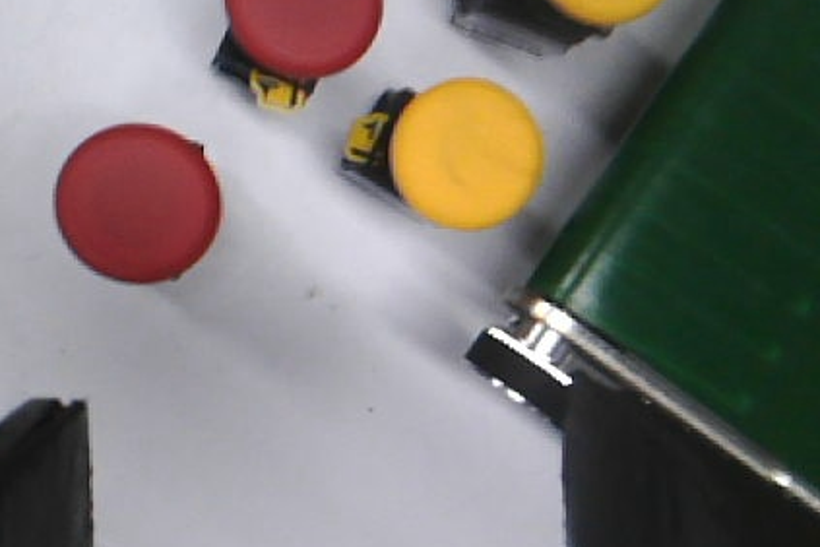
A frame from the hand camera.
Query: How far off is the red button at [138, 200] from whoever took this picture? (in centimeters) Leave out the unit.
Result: 22.2
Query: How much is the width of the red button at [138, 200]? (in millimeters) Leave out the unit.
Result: 37
